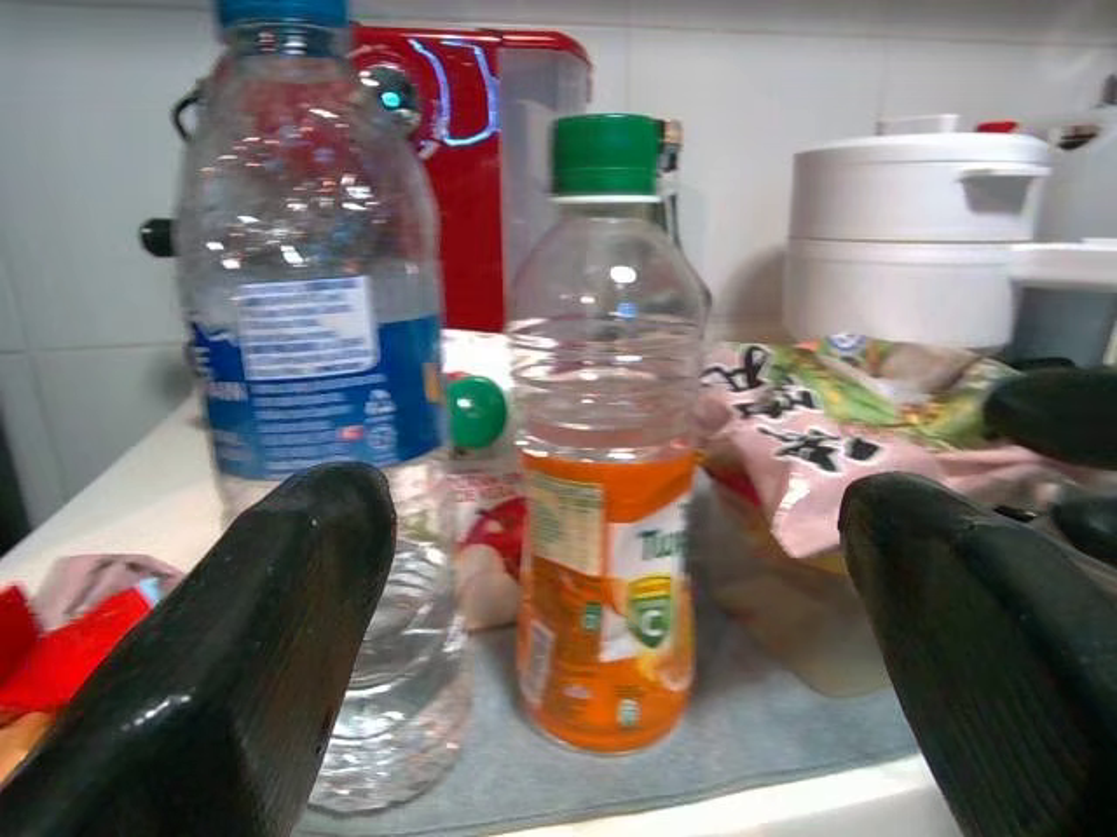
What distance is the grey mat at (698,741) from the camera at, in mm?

approximately 223 mm

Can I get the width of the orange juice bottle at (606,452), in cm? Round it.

approximately 5 cm

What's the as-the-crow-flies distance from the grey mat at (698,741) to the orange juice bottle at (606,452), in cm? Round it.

approximately 10 cm

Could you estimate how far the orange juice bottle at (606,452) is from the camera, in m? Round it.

approximately 0.19 m

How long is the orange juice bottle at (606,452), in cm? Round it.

approximately 18 cm

